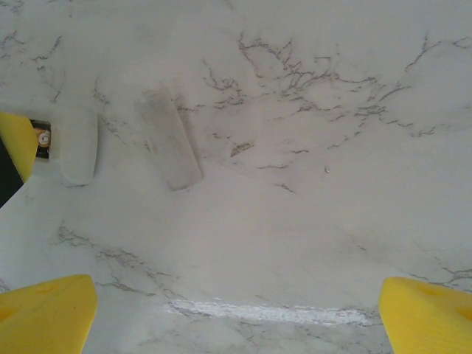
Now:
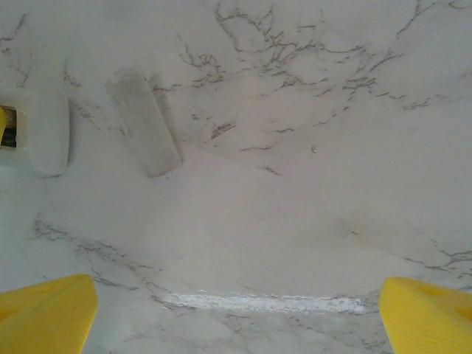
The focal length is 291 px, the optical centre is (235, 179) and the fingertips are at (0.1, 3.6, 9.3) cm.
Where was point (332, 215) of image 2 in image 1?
[343, 232]
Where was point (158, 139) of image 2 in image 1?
[181, 155]
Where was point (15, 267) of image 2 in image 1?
[38, 270]
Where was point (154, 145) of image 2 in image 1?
[177, 161]
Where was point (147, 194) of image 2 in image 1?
[168, 205]
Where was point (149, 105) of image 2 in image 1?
[174, 123]
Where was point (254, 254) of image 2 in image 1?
[268, 265]
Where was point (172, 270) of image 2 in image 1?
[189, 278]
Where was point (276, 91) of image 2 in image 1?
[293, 114]
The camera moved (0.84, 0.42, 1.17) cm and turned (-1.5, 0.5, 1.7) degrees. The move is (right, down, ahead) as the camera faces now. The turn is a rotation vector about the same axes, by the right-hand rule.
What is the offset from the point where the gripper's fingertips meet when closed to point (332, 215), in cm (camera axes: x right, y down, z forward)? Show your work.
Match in image 1: (343, 232)
Lens distortion: small
Without the rotation = (343, 232) rotated by (1.5, -0.5, -1.7) degrees = (341, 221)
Disparity in x = 341 − 332 = 9 px, too small to triangulate
Depth by eye ≈ 14.6 cm
Right of the camera = (x − centre x) × depth / focal length = (332 − 235) × 14.6 / 291 = 4.9 cm
Down from the camera = (y − centre y) × depth / focal length = (215 − 179) × 14.6 / 291 = 1.8 cm
Offset = (right, down, depth) − fingertips = (4.9, 1.8, 14.6) − (0.1, 3.6, 9.3) = (4.8, -1.8, 5.3) cm
If I closed now, would that point be between the fingertips? no
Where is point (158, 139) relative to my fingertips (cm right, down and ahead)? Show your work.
Match in image 1: (181, 155)
Lens distortion: small
Without the rotation = (181, 155) rotated by (1.5, -0.5, -1.7) degrees = (177, 149)
Disparity in x = 177 − 158 = 19 px
Pixels from centre = 177 − 235 = -58 px
Depth = (focal length × move right − pixels from centre × move ahead) / disparity = (291 × 0.84 − (-58) × 1.17) / 19 = (244.44 − (-67.86)) / 19 = 312.3 / 19 = 16.4 cm
Right of the camera = (x − centre x) × depth / focal length = (158 − 235) × 16.4 / 291 = -4.3 cm
Down from the camera = (y − centre y) × depth / focal length = (139 − 179) × 16.4 / 291 = -2.3 cm
Offset = (right, down, depth) − fingertips = (-4.3, -2.3, 16.4) − (0.1, 3.6, 9.3) = (-4.4, -5.9, 7.1) cm
If I closed now, would that point be between the fingertips? no
